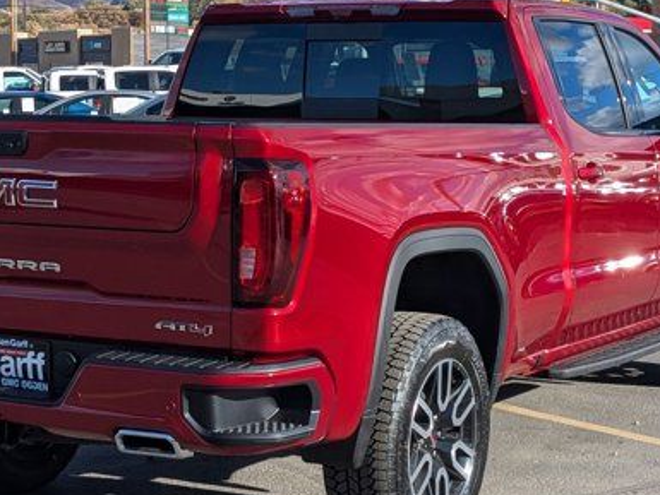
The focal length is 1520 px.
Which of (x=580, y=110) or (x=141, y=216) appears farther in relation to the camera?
(x=580, y=110)

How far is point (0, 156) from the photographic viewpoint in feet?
15.8

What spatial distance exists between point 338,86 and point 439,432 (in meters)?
1.98

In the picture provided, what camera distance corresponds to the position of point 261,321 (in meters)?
4.48

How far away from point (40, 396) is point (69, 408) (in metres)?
0.16

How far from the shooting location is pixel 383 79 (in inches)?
261

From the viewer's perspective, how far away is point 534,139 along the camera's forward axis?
592 cm

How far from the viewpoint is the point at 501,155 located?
222 inches

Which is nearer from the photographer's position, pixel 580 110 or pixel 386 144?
pixel 386 144

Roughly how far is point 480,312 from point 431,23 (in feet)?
4.82

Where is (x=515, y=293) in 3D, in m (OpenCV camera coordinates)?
(0.69, 0.17, 5.69)

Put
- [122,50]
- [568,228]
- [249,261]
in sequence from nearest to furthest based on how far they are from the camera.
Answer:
[249,261], [568,228], [122,50]

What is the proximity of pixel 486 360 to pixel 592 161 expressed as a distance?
3.52 feet

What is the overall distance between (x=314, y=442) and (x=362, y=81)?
7.95 feet

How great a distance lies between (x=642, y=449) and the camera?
6.95 m

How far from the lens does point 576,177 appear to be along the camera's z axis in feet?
20.3

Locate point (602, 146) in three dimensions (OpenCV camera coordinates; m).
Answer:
(1.15, -0.43, 6.44)

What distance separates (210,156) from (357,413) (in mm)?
959

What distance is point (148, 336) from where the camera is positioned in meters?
4.63

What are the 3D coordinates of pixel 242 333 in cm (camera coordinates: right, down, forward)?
(-26, 25, 450)

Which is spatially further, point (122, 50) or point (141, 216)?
point (122, 50)

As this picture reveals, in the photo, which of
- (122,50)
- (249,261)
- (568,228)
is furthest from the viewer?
(122,50)

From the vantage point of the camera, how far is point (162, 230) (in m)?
4.56
